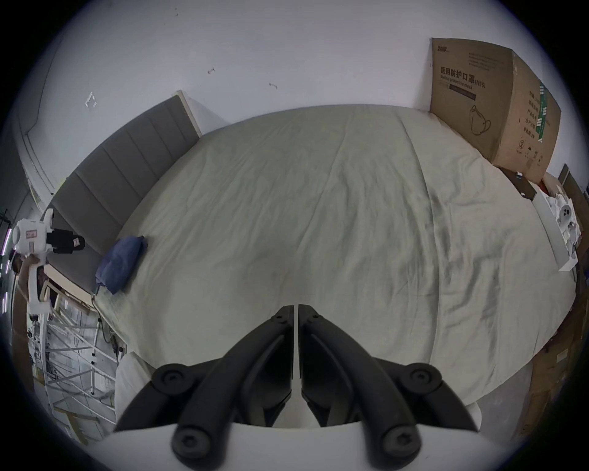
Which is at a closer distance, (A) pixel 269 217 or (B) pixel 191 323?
(B) pixel 191 323

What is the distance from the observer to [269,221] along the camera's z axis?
322 millimetres

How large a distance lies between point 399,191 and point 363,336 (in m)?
0.28

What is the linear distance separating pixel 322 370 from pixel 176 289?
1.043 feet

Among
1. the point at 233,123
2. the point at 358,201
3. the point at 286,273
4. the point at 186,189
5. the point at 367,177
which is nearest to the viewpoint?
the point at 286,273

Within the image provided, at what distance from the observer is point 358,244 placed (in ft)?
0.84

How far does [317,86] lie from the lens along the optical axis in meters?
0.71

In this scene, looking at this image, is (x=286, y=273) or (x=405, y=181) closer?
(x=286, y=273)

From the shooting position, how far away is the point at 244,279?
260 millimetres

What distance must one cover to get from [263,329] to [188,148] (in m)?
1.17

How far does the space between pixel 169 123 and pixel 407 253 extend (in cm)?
119.8

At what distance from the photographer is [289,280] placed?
245 millimetres

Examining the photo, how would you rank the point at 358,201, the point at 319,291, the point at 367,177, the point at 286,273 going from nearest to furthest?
1. the point at 319,291
2. the point at 286,273
3. the point at 358,201
4. the point at 367,177

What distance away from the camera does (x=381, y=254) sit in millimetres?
238

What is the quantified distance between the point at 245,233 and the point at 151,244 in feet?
0.99

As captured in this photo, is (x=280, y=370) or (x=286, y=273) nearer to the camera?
(x=280, y=370)

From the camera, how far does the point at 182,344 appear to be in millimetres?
208

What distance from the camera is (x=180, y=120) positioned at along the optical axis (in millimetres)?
761

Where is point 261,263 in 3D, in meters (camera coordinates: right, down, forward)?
(-0.053, 0.044, 0.272)

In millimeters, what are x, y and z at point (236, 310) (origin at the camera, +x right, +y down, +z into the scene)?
(-85, 110, 232)

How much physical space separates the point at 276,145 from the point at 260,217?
322mm

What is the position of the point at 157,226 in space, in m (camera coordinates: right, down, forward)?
(-0.402, -0.028, 0.411)

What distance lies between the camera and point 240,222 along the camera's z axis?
1.102 feet
